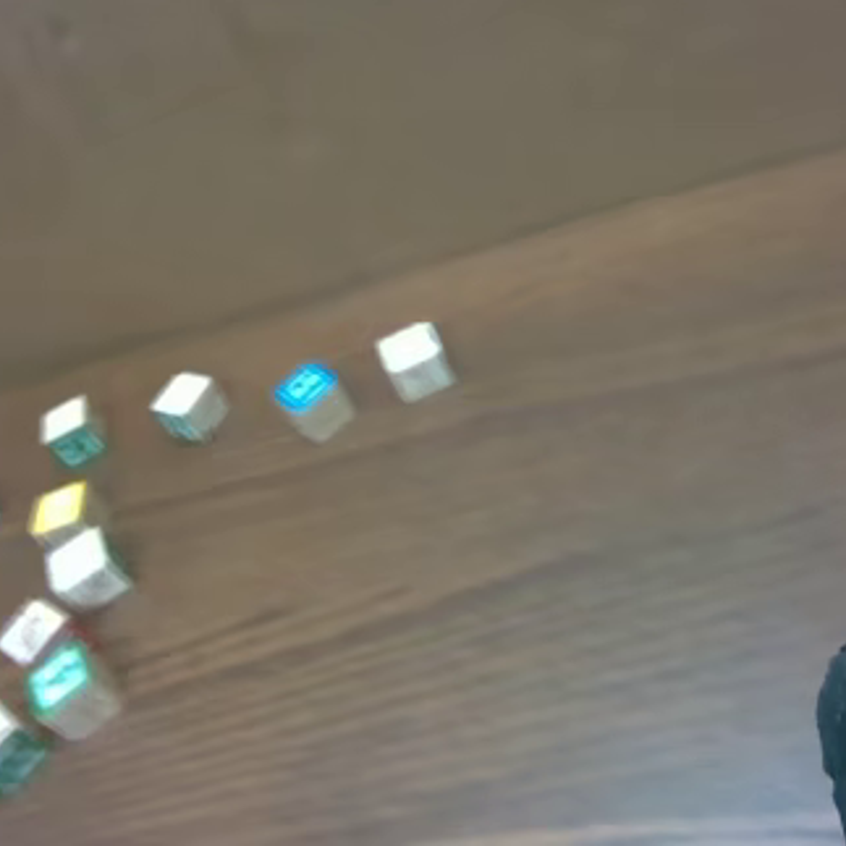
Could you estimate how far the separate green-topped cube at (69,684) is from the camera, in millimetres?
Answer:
409 millimetres, roughly.
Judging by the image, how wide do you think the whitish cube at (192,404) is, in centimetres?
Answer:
About 4.4 centimetres across.
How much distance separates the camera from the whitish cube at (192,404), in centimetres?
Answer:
Maybe 53.0 centimetres.
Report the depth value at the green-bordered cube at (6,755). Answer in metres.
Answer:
Maybe 0.406 metres.
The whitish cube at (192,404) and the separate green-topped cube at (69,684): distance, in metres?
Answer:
Roughly 0.181 metres in a straight line.
